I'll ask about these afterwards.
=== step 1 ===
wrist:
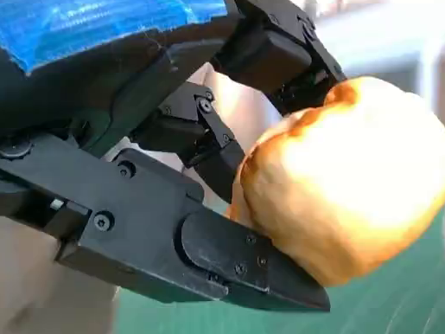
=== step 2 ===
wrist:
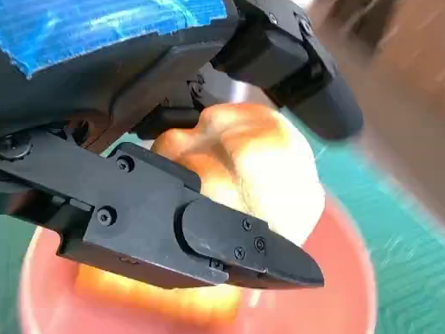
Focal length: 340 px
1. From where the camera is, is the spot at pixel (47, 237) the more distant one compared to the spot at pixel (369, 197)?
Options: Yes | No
No
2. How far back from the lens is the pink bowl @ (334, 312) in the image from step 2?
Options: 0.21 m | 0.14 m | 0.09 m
0.21 m
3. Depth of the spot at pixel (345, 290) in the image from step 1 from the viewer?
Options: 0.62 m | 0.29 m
0.29 m
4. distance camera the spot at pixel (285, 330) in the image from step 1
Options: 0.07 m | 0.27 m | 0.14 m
0.27 m
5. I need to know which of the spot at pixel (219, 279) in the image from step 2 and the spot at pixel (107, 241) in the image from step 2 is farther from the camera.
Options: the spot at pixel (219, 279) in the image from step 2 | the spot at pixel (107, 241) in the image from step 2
the spot at pixel (219, 279) in the image from step 2
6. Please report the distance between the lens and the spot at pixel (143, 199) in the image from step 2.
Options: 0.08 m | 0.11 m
0.08 m
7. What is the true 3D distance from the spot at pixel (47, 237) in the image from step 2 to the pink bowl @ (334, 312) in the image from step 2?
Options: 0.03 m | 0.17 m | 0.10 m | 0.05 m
0.17 m
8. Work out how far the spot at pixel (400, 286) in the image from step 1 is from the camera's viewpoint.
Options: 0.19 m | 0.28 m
0.28 m
